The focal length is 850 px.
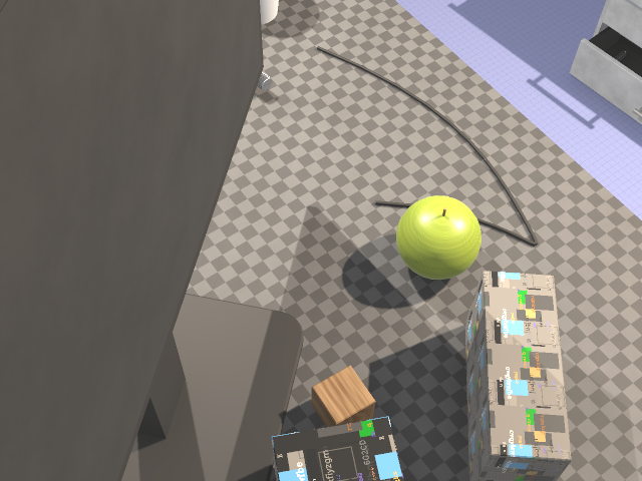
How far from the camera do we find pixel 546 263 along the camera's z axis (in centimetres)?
81.3

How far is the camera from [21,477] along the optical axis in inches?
15.60

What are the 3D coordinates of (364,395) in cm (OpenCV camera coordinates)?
(3.6, 12.6, 69.4)

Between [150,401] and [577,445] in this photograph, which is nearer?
[150,401]

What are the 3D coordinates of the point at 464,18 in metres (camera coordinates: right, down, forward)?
(0.375, -0.578, 2.216)

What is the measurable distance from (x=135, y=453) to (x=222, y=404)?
0.262ft

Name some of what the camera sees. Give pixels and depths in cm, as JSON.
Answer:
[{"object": "block", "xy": [342, 399], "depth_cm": 69.2}, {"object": "box", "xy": [516, 381], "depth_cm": 64.2}]

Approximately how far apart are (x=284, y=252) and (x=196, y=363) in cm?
14.3

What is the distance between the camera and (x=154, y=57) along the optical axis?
1.557 feet

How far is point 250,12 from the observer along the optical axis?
68.0cm

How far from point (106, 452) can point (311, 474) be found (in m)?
0.169

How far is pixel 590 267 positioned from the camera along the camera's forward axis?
2.661 feet

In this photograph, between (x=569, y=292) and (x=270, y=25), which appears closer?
(x=569, y=292)

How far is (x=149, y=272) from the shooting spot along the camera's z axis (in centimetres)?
53.8

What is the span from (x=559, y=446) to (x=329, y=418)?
18.2 centimetres

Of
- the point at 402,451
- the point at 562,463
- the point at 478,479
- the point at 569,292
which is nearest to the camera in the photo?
the point at 562,463

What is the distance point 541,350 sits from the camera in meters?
0.657

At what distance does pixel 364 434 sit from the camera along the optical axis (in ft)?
2.108
